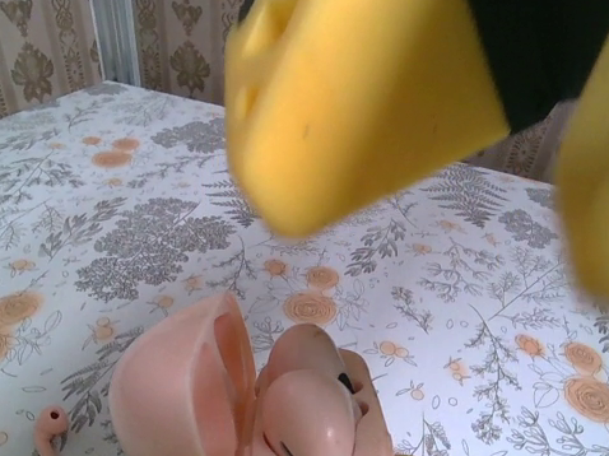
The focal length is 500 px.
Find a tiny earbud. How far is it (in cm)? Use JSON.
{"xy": [308, 414], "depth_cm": 6.2}
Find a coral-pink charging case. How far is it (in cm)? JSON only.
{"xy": [184, 405], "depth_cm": 5.6}
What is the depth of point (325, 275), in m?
0.402
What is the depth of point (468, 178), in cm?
57.7
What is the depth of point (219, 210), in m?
0.465
